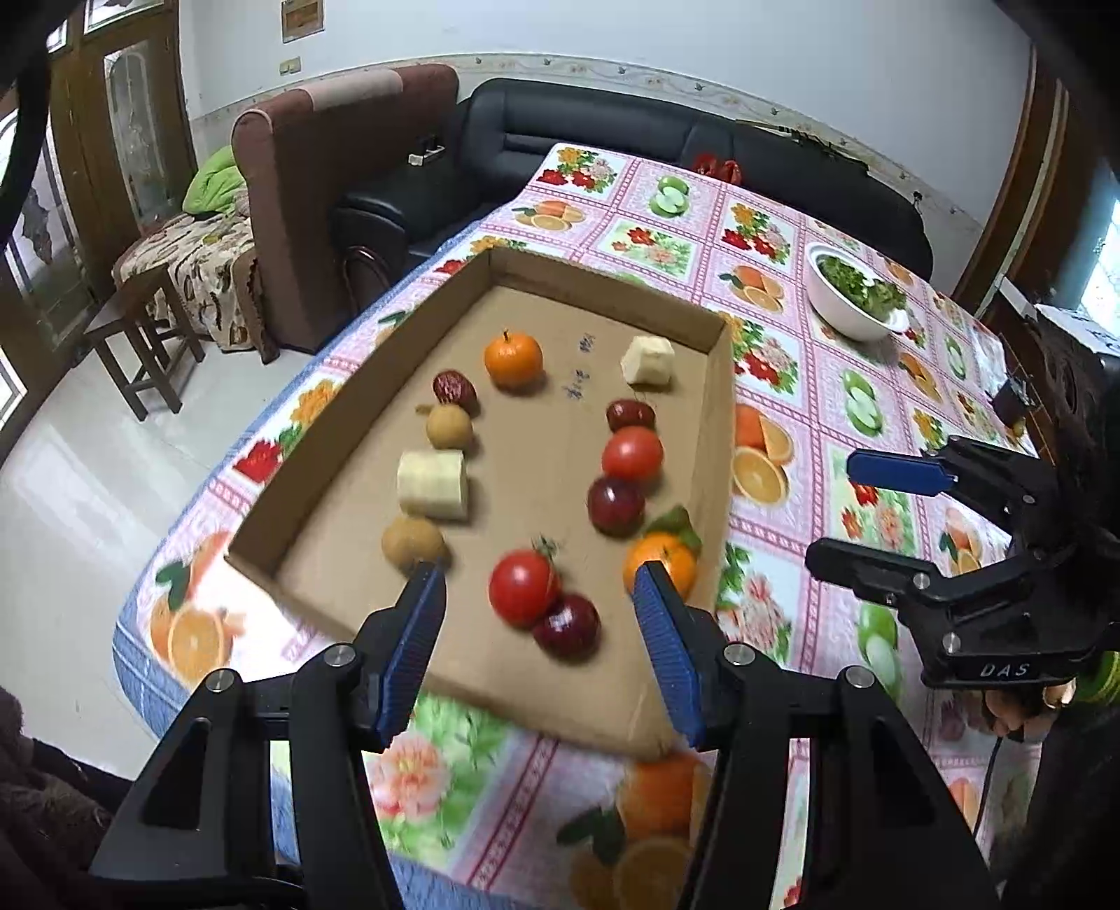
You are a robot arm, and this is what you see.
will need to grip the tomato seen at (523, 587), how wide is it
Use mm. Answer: About 33 mm.
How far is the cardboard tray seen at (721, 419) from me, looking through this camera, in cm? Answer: About 25.2 cm.
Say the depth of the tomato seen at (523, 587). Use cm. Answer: About 17.1 cm.
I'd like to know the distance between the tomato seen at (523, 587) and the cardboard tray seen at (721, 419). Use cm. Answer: About 16.4 cm.
